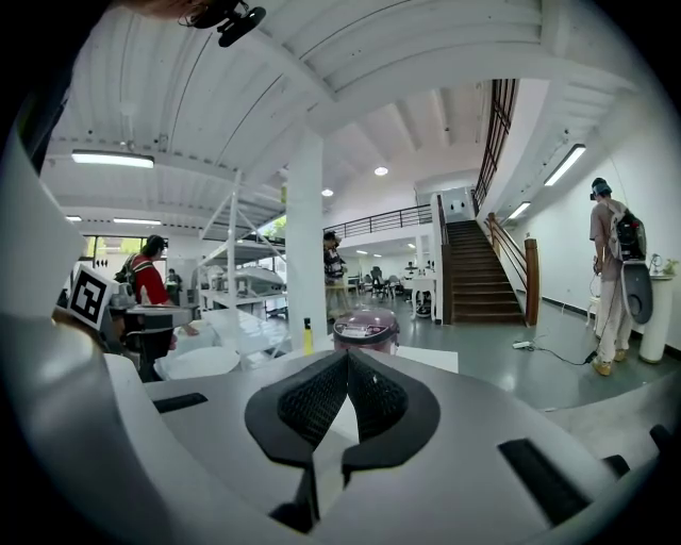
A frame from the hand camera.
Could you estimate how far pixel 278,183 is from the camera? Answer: Looks like 4.836 metres.
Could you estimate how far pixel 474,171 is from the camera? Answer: Looks like 4.801 metres.
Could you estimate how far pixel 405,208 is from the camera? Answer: Looks like 6.506 metres.
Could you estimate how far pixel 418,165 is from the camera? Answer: Looks like 5.888 metres.
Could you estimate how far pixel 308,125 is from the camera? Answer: Looks like 1.235 metres.
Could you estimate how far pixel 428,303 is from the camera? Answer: Looks like 3.509 metres.
